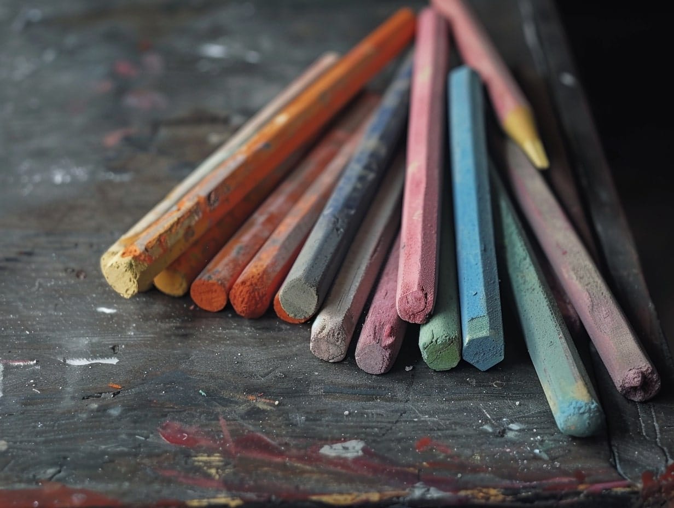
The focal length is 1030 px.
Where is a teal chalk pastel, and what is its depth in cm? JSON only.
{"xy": [474, 223], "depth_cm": 24.2}
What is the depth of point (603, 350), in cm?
22.3
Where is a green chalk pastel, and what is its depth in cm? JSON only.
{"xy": [544, 328], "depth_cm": 22.5}
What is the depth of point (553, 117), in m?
0.309
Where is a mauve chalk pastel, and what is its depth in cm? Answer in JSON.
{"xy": [582, 281], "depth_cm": 23.4}
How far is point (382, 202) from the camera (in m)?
0.262
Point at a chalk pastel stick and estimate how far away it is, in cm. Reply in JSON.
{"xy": [255, 160], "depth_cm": 26.2}
